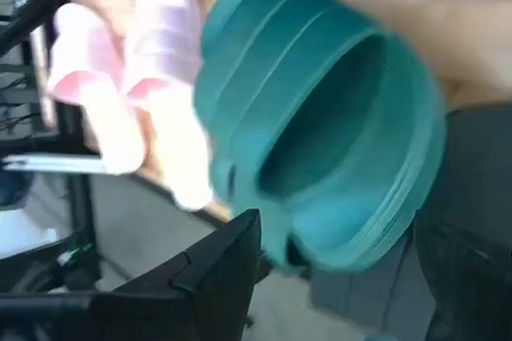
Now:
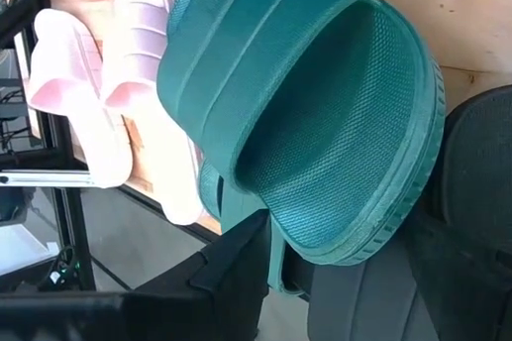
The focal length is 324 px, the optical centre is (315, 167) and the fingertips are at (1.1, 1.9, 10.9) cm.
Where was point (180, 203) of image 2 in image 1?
[192, 189]
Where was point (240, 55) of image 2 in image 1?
[267, 76]
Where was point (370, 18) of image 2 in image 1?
[380, 49]
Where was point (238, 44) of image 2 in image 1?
[266, 65]
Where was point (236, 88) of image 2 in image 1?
[262, 107]
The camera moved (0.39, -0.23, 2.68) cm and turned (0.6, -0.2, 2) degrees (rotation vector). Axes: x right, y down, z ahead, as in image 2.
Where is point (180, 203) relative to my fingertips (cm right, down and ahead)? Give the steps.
In image 1: (192, 189)
Lens distortion: small
Corrected for the turn = (192, 189) rotated by (-0.6, 0.2, -2) degrees = (194, 197)
Shift in x = 194 - 180 = 14 px
Pixels from centre = 194 - 315 = -121 px
Depth = (focal length * move right - pixels from centre * move ahead) / shift = (324 * 0.39 - (-121) * 2.68) / 14 = (126.36 - (-324.28)) / 14 = 450.64 / 14 = 32.2 cm
Right of the camera = (x - centre x) * depth / focal length = (180 - 315) * 32.2 / 324 = -13.4 cm
Down from the camera = (y - centre y) * depth / focal length = (203 - 167) * 32.2 / 324 = 3.6 cm
Offset = (right, down, depth) - fingertips = (-13.4, 3.6, 32.2) - (1.1, 1.9, 10.9) = (-14.5, 1.7, 21.3) cm
Is that point where the fingertips would close? no
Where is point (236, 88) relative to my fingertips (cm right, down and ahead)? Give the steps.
In image 1: (262, 107)
Lens distortion: small
Corrected for the turn = (262, 107) rotated by (-0.6, 0.2, -2) degrees = (261, 112)
Shift in x = 261 - 236 = 25 px
Pixels from centre = 261 - 315 = -54 px
Depth = (focal length * move right - pixels from centre * move ahead) / shift = (324 * 0.39 - (-54) * 2.68) / 25 = (126.36 - (-144.72)) / 25 = 271.08 / 25 = 10.8 cm
Right of the camera = (x - centre x) * depth / focal length = (236 - 315) * 10.8 / 324 = -2.6 cm
Down from the camera = (y - centre y) * depth / focal length = (88 - 167) * 10.8 / 324 = -2.6 cm
Offset = (right, down, depth) - fingertips = (-2.6, -2.6, 10.8) - (1.1, 1.9, 10.9) = (-3.7, -4.5, -0.1) cm
Is that point where the fingertips would close? no
